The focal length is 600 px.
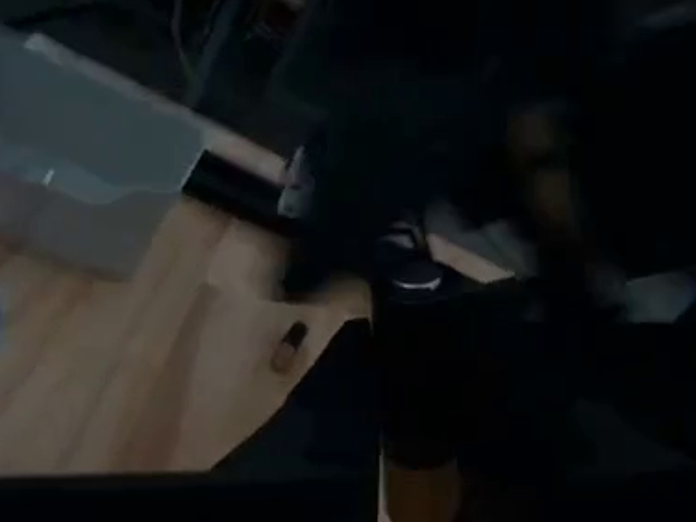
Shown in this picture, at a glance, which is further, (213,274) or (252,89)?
(252,89)

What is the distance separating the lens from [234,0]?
2685 mm

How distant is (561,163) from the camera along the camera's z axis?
0.450 feet

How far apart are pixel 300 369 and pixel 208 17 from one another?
2.871 m

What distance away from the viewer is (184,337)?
1.313 ft

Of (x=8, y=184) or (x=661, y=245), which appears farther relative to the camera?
(x=8, y=184)

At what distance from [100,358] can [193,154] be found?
169 millimetres

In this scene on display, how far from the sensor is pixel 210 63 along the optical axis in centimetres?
282.2

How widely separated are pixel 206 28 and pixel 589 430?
123.59 inches

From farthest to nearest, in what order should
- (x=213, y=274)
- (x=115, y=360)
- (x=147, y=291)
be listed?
1. (x=213, y=274)
2. (x=147, y=291)
3. (x=115, y=360)

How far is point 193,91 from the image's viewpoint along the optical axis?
2.773m

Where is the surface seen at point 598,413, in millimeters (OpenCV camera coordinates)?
(29, 18, 70)

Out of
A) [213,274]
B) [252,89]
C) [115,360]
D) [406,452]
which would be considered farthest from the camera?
[252,89]

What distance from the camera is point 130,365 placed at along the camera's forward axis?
0.360 m

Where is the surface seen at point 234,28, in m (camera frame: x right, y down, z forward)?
(-0.540, -1.108, 2.841)

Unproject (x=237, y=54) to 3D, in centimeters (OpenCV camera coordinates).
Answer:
(-57.1, -107.5, 310.7)

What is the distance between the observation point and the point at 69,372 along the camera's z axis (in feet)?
1.095

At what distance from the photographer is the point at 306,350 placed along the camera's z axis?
45.2 cm

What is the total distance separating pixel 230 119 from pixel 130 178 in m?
2.350

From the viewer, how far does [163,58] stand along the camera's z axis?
296.1cm

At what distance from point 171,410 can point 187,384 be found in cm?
2.4

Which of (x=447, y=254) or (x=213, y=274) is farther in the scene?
(x=447, y=254)
